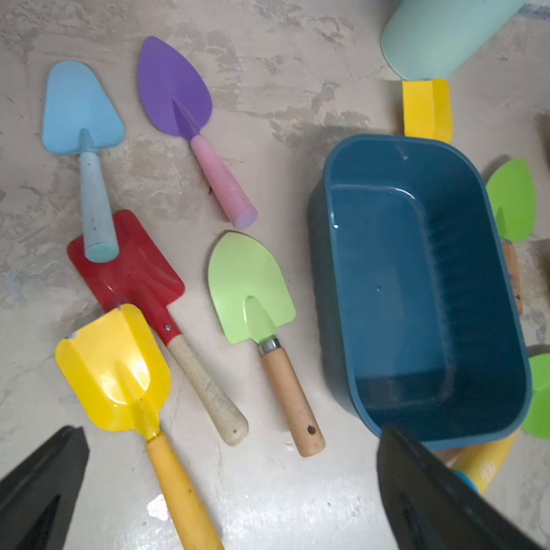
**Question:** Packing a shelf left to right in the order shown in the photo, does the pink handle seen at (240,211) go in after or before the yellow shovel seen at (108,358)?
**Answer:** After.

**Question:** Viewed from the camera, which direction does the pink handle move if it trades places with the yellow shovel seen at (108,358): right or left?
**Answer:** Left.

